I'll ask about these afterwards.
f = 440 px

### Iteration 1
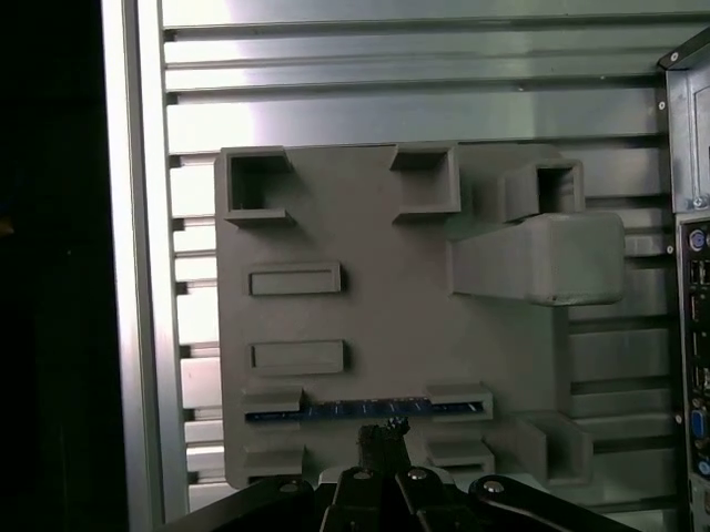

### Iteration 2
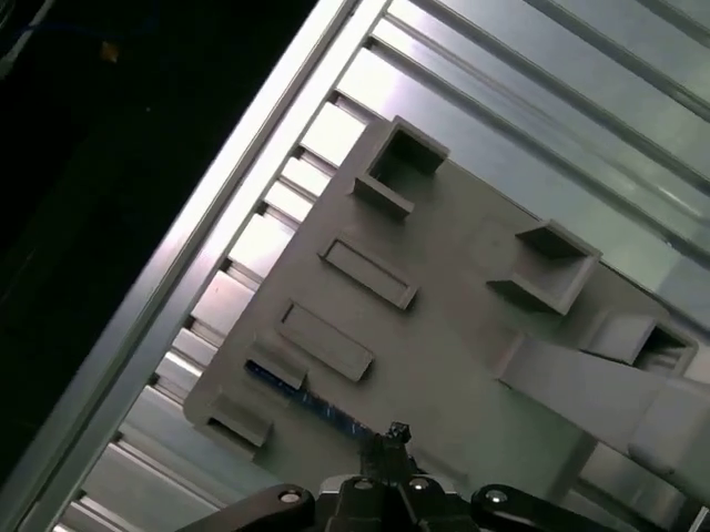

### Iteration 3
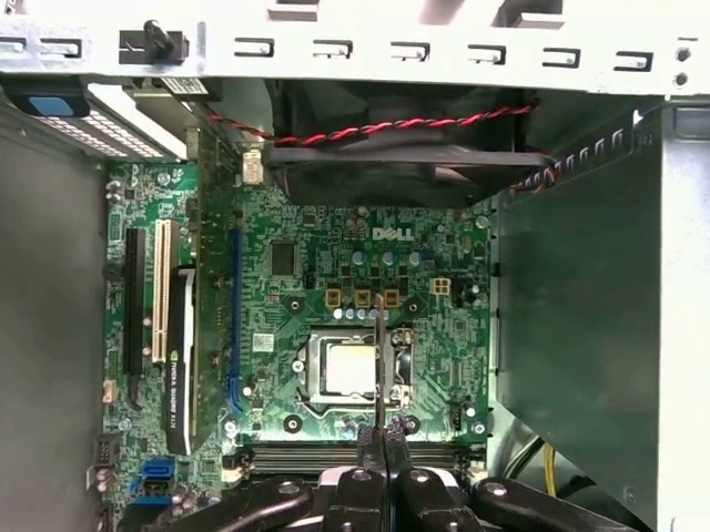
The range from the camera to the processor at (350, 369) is 27.4 centimeters.
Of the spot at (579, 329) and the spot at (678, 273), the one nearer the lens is the spot at (678, 273).
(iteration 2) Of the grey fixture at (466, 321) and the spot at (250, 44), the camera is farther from the spot at (250, 44).
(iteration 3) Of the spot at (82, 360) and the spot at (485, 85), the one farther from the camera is the spot at (82, 360).
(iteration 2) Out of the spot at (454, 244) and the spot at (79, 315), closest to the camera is the spot at (454, 244).
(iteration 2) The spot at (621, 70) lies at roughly 26.8 centimeters from the camera.
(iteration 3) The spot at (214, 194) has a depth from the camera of 22.7 centimeters.
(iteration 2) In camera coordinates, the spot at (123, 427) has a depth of 25.5 centimeters.
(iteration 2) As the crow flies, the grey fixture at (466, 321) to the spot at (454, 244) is 4.6 centimeters.
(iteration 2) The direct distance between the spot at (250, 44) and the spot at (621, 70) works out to 96.9 centimeters.
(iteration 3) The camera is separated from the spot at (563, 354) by 20.5 centimeters.
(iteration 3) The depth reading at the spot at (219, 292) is 23.7 centimeters.
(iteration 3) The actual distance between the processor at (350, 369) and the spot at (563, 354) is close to 12.3 centimeters.
